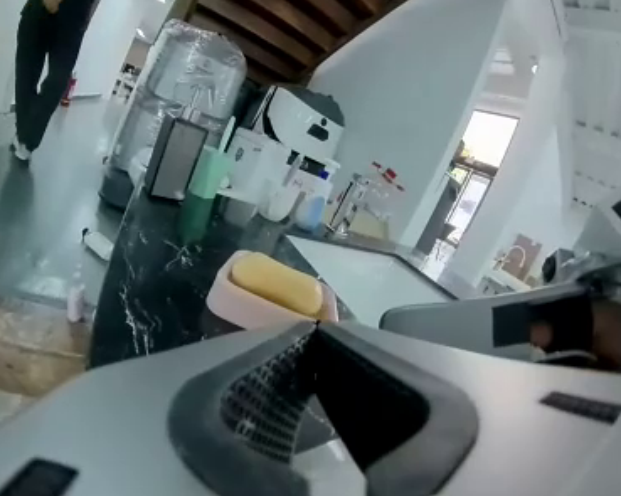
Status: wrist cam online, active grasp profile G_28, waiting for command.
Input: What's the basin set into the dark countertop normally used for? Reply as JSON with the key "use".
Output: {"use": "washing hands or rinsing items"}
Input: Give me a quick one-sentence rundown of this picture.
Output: A gripper is close to a yellow bar in a pink dish on a dark marbled counter beside a sink, with bottles and containers behind it and a person standing at the upper left.
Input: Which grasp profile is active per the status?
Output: G_28
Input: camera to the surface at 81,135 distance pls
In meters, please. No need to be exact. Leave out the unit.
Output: 1.7
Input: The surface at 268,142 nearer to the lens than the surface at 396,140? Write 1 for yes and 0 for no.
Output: 1
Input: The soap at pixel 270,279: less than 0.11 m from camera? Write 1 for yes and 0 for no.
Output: 0
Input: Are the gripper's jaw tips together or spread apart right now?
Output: The jaw tips are together at the front.
